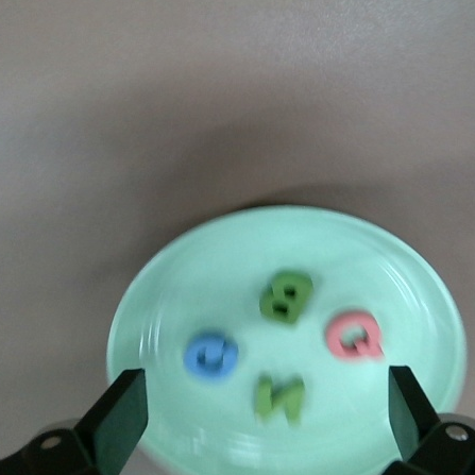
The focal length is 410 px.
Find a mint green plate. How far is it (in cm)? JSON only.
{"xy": [203, 284], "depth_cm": 23.4}
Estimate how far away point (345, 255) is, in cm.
22.9
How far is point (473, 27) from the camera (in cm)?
19.5
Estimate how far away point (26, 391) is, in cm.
26.3
